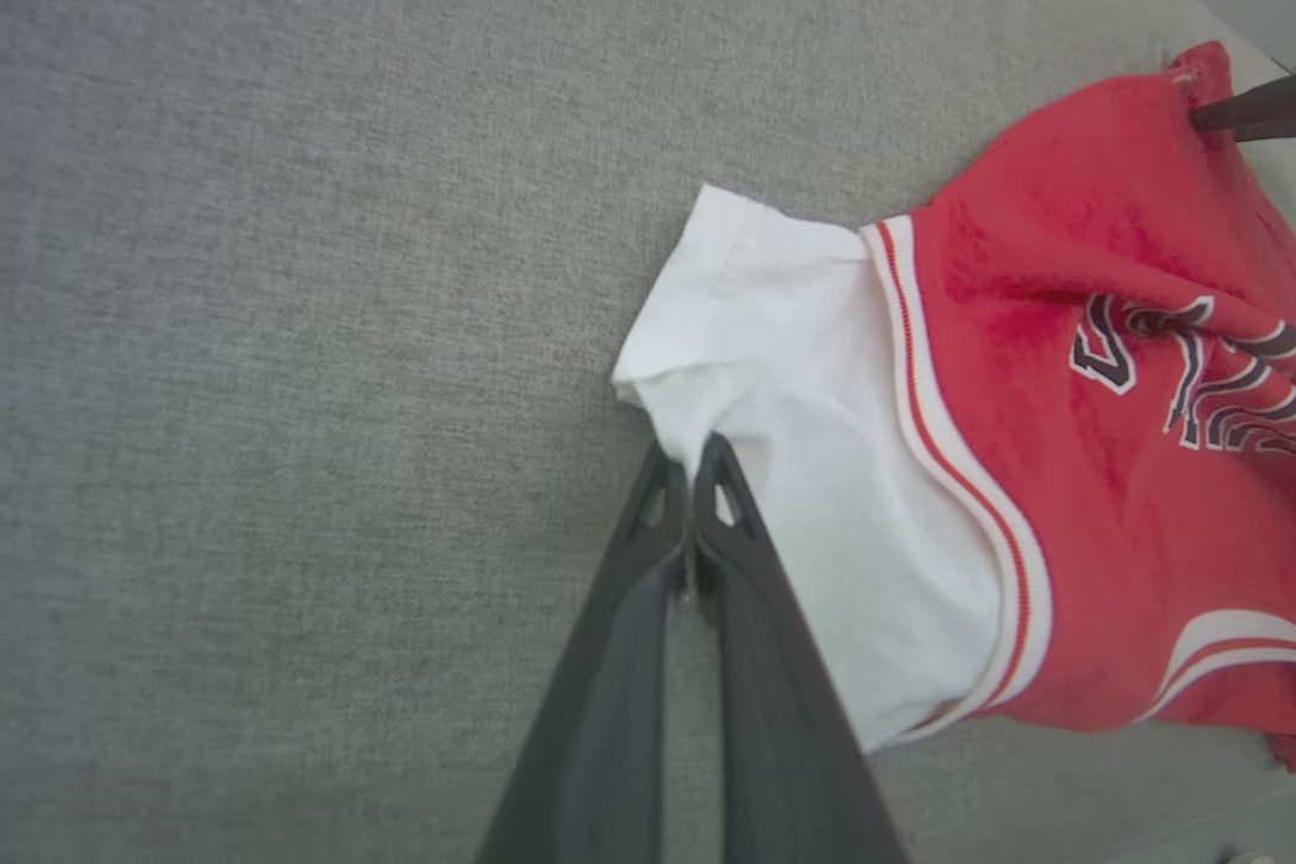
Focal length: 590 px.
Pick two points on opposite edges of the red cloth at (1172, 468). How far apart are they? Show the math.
Actual size: about 24.6 cm
Edges: (1099, 82), (1221, 723)
Apparent size = sqrt((1221 - 1099)^2 + (723 - 82)^2) = 653 px
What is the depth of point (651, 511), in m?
0.087
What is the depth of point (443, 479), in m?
0.123
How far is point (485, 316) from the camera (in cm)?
13.0
